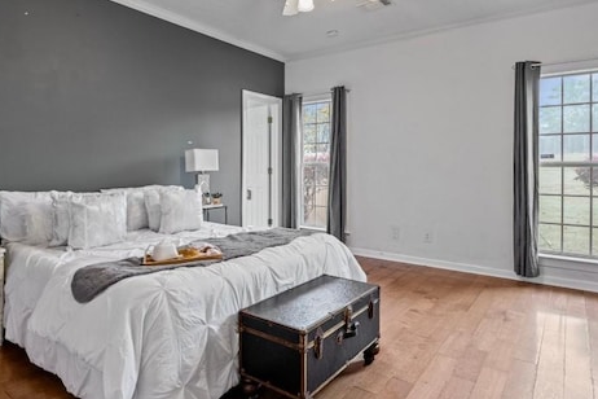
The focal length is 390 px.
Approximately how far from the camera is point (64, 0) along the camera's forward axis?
3307mm

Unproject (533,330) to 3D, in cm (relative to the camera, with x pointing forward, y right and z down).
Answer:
(282, 171, 95)

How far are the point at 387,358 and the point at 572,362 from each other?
113cm

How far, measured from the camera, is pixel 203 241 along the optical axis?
2822 millimetres

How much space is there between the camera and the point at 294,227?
5656mm

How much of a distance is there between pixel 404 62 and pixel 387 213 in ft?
6.08

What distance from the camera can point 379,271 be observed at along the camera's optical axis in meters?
4.39

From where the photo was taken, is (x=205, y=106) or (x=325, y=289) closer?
(x=325, y=289)

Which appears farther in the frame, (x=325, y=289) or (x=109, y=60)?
(x=109, y=60)

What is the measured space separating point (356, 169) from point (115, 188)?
281 centimetres

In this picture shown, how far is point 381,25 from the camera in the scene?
4.23 metres

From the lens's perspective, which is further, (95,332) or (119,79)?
(119,79)

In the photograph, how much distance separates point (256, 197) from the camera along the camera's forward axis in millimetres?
5641

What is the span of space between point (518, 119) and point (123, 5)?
4004 mm

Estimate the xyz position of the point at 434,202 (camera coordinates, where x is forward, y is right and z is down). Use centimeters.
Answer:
(448, 158, 3)

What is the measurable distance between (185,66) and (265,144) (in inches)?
66.1

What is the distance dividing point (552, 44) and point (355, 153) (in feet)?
8.11

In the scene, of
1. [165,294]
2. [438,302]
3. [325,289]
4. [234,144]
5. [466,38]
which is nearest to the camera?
[165,294]

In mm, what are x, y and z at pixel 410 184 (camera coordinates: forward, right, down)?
(4644, 1360, -187)

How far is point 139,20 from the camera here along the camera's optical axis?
151 inches

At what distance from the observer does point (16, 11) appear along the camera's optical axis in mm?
3060

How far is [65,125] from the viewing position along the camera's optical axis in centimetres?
341

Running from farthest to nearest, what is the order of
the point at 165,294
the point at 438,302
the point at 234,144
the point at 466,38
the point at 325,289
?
the point at 234,144 → the point at 466,38 → the point at 438,302 → the point at 325,289 → the point at 165,294
